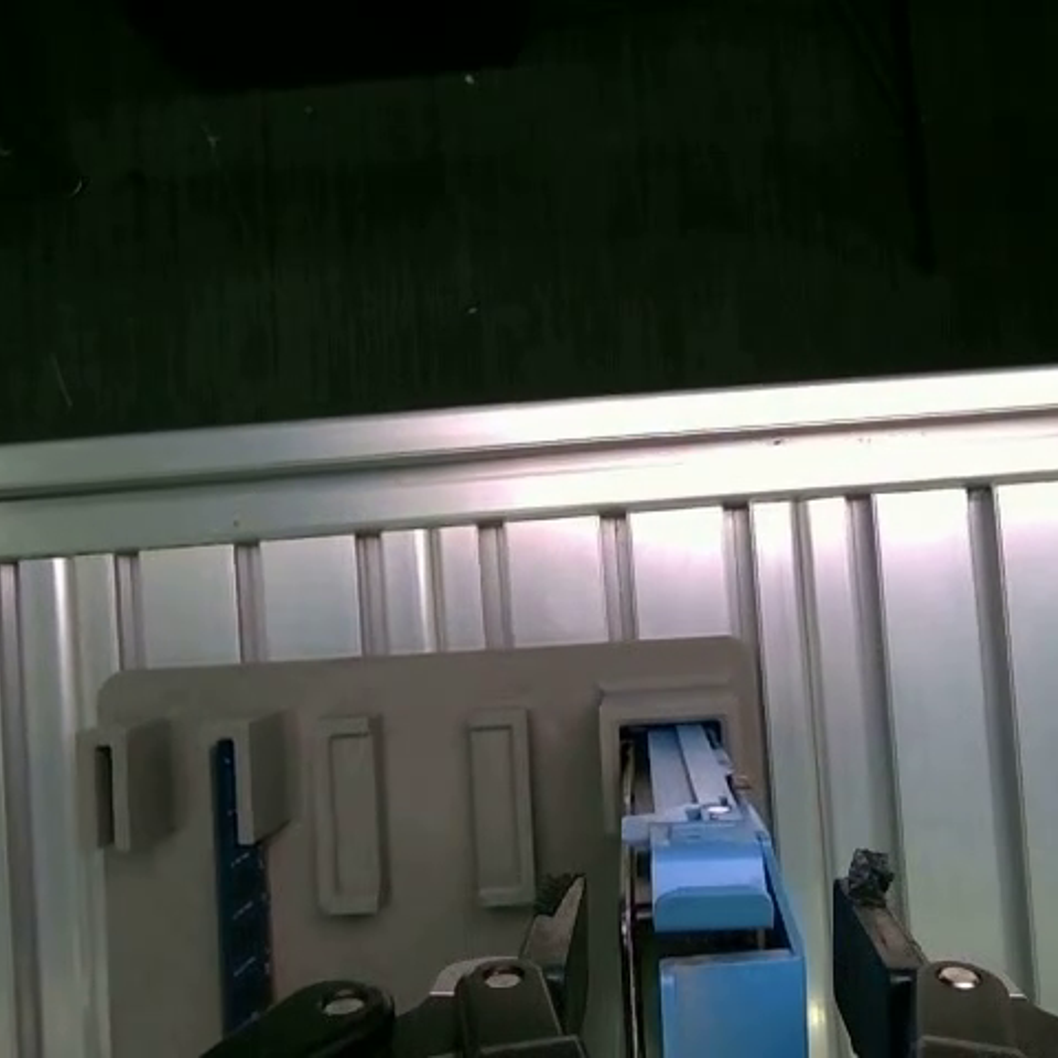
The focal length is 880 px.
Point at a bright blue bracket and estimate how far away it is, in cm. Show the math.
Location: (708, 838)
Edge pixels: (622, 836), (760, 823)
Span in pixels = √((760 − 622)² + (836 − 823)²) = 139 px
Physical span ≈ 2.4 cm
Depth = focal length × physical span ÷ span in pixels = 880 × 2.4 ÷ 139 = 15.2 cm
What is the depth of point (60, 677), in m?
0.28
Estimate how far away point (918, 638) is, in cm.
28.1
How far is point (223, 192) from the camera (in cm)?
110.8
